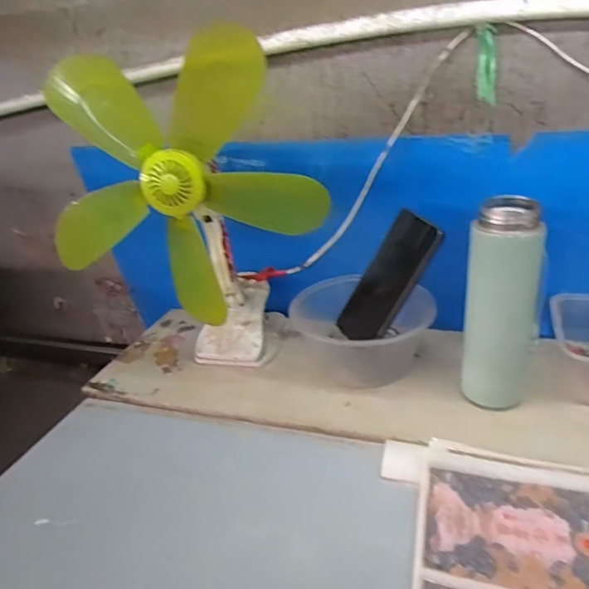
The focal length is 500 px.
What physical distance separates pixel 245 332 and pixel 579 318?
0.401 meters

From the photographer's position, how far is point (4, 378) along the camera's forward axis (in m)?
0.929

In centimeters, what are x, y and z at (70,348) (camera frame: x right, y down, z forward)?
(-44.8, 10.7, 99.2)

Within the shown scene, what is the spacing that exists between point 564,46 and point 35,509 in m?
0.701

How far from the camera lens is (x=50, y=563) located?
50.2 centimetres

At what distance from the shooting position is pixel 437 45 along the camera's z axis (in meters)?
0.514

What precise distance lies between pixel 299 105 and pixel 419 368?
0.339 metres

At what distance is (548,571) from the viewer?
36.5 centimetres

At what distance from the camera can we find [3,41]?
25.18 inches

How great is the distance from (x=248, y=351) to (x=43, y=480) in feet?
0.865

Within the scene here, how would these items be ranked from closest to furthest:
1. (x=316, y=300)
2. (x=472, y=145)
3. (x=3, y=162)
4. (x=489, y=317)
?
(x=489, y=317) < (x=472, y=145) < (x=316, y=300) < (x=3, y=162)

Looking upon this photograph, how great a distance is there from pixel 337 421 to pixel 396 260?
0.638ft

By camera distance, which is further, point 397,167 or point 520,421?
point 397,167

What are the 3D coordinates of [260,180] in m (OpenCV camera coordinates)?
(-0.035, -0.117, 0.510)

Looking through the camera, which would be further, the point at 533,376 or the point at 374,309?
the point at 374,309

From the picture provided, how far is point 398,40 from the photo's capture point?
52.2 cm

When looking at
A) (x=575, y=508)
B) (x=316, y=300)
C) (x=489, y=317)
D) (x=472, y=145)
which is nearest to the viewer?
(x=575, y=508)

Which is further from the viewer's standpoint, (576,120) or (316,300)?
(316,300)

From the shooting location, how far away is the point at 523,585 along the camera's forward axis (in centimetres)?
35.8

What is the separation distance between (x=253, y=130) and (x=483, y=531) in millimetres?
486

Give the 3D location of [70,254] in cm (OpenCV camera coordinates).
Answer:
(-24.8, -4.4, 54.8)

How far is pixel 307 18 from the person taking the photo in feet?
1.786

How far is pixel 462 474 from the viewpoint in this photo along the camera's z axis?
0.440m
